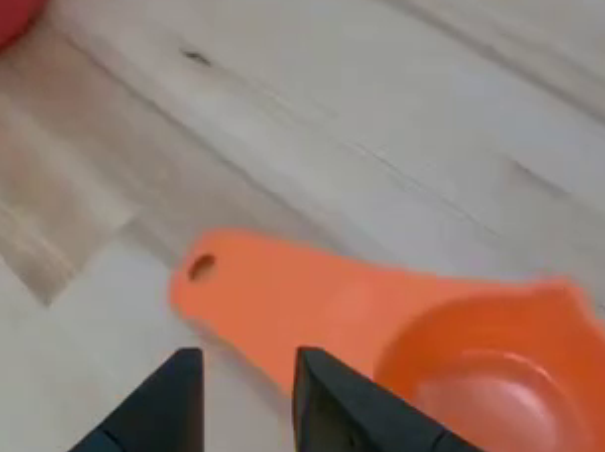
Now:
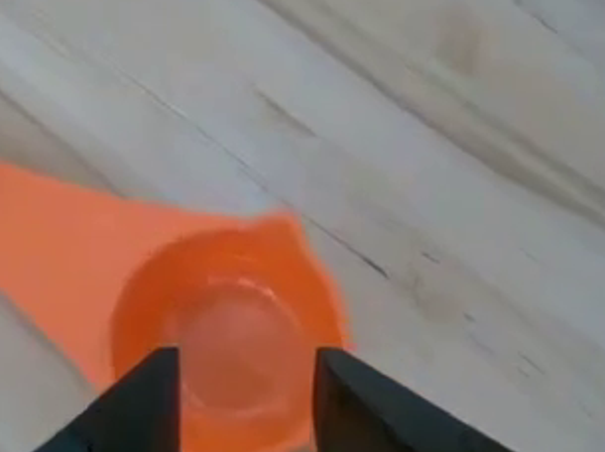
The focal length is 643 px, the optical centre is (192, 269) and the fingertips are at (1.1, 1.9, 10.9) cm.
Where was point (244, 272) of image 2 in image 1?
[508, 344]
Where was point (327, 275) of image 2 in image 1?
out of view
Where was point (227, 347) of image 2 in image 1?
[485, 422]
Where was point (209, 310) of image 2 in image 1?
[469, 383]
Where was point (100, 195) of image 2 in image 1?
[346, 261]
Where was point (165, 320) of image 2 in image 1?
[416, 390]
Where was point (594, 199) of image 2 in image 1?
out of view
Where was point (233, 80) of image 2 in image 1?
[474, 144]
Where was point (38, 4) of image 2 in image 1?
[269, 82]
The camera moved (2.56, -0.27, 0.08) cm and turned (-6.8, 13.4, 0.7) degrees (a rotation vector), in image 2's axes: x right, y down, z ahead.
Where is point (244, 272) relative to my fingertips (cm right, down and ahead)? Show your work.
Match in image 1: (508, 344)
Lens distortion: small
Without the rotation = (508, 344) rotated by (6.8, -13.4, -0.7) degrees = (337, 261)
Parallax in x = 337 - 244 = 93 px
Pixels from centre = 337 - 192 = 145 px
Depth = (focal length * move right - pixels from centre * move ahead) / parallax = (643 * 2.56 - 145 * 0.08) / 93 = (1646.08 - 11.6) / 93 = 1634.48 / 93 = 17.6 cm
Right of the camera = (x - centre x) * depth / focal length = (244 - 192) * 17.6 / 643 = 1.4 cm
Down from the camera = (y - centre y) * depth / focal length = (272 - 269) * 17.6 / 643 = 0.1 cm
From the fingertips = (right, down, depth) - fingertips = (1.4, 0.1, 17.6) - (1.1, 1.9, 10.9) = (0.3, -1.8, 6.7) cm
Is that point where the fingertips would close? no
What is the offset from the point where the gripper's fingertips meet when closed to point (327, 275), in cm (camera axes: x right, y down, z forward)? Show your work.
Match in image 1: out of view, so can't triangulate
Estimated depth ≈ 15.6 cm
Right of the camera = (x - centre x) * depth / focal length = (327 - 192) * 15.6 / 643 = 3.3 cm
Down from the camera = (y - centre y) * depth / focal length = (275 - 269) * 15.6 / 643 = 0.1 cm
From the fingertips = (right, down, depth) - fingertips = (3.3, 0.1, 15.6) - (1.1, 1.9, 10.9) = (2.2, -1.8, 4.7) cm
Is that point where the fingertips would close? no
